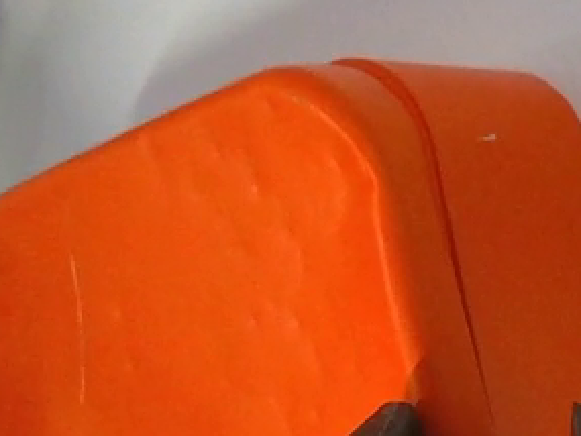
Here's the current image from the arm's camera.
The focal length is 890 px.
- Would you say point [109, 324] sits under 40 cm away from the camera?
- Yes
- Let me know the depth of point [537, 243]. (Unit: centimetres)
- Close to 17 cm.
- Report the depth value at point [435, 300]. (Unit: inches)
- About 6 in.
